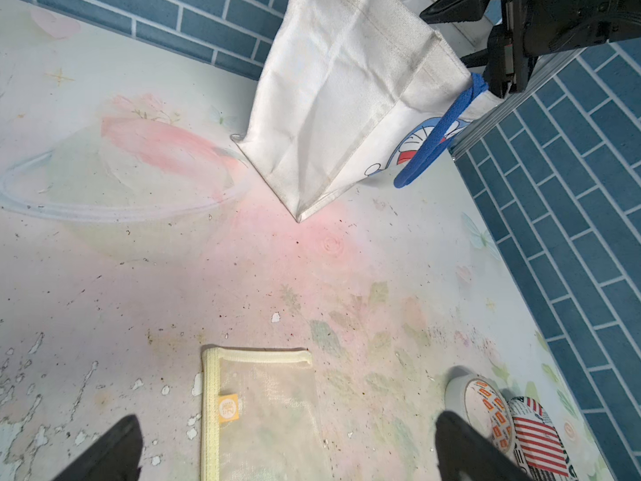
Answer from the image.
how far should the hand go to the side and up or down to be in front of the pouch at pixel (x=264, y=424)
(in inches)
Answer: About 0.9 in left and 7.1 in down.
Tell me the along-axis distance from the gripper's tips to the tape roll at pixel (x=454, y=391). (in inches)
Answer: Still 8.1 in.
How far does the tape roll at pixel (x=454, y=391) sit to either side of the jaws (inches)?
Answer: 8.5 in right to line up with the tape roll at pixel (x=454, y=391).
how far forward along the gripper's pointing direction is the pouch at pixel (x=264, y=424) relative to the finger tips
(in inches)
Answer: 4.8 in or so.
